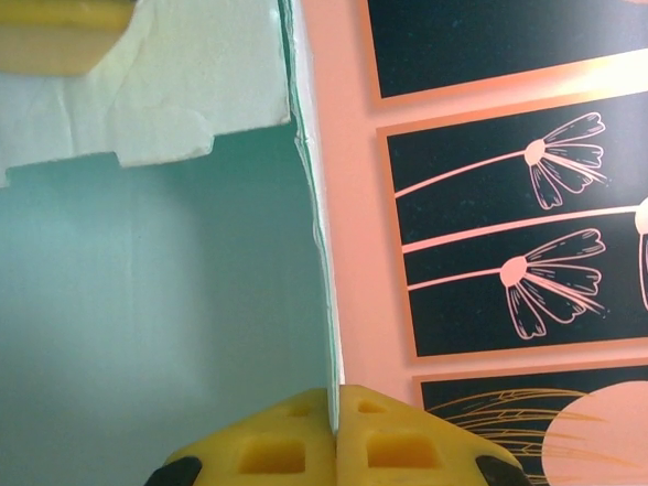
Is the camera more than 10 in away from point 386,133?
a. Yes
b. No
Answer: a.
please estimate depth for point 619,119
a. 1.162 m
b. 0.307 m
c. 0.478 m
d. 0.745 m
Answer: c.
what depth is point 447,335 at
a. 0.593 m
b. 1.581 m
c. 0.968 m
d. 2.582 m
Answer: a.
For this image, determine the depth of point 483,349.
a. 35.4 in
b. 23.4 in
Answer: b.
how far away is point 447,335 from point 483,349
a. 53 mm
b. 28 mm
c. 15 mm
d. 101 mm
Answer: a.
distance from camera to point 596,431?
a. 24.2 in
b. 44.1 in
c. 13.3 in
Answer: a.
